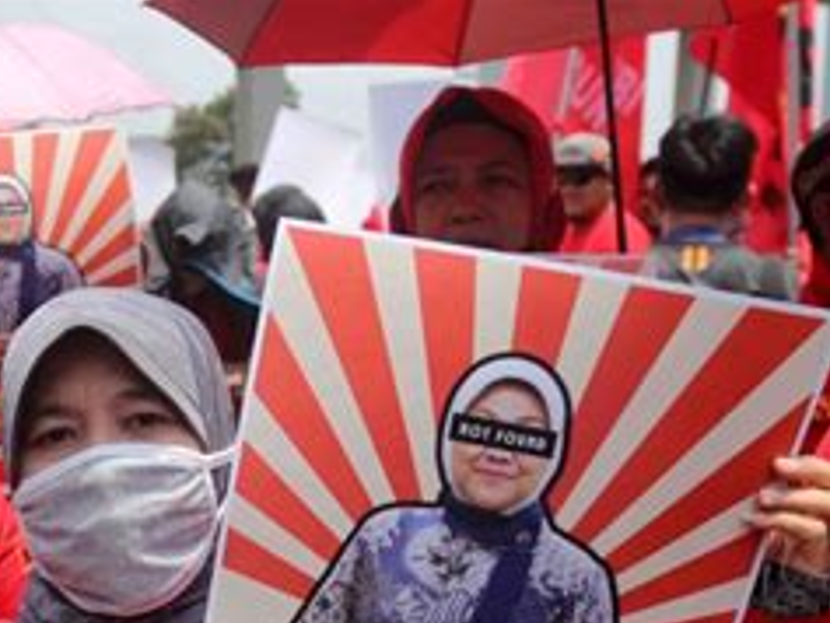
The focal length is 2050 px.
For this image, determine the depth of the poster with red sunburst rays at pixel (474, 603). Give it in feet. Round it. Return JSON.
Answer: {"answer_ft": 5}
Based on this photo, what's the distance between the poster with red sunburst rays at pixel (474, 603) and the face mask at pixel (124, 523), in feet? Round it. Return JSON.
Answer: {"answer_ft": 1}
Compute the depth of the face mask at pixel (124, 523) in camera coordinates. Give it in feet. Round it. Return JSON.
Answer: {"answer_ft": 5}
